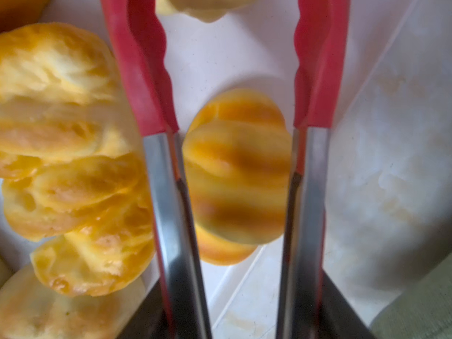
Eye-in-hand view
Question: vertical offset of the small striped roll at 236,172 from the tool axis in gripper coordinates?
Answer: 0.026 m up

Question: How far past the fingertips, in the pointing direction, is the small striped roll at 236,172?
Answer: 0.029 m

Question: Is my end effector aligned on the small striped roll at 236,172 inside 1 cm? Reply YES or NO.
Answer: NO

